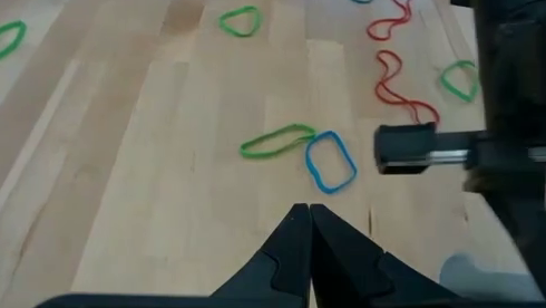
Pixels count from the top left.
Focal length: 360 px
(1) Need depth of point [493, 174] from the camera.
Solution: Approximately 0.184m
(2) Does point [114, 148] lie farther from the camera than point [497, 157]?
Solution: Yes
(3) what depth is point [358, 13] at
Solution: Approximately 0.501m
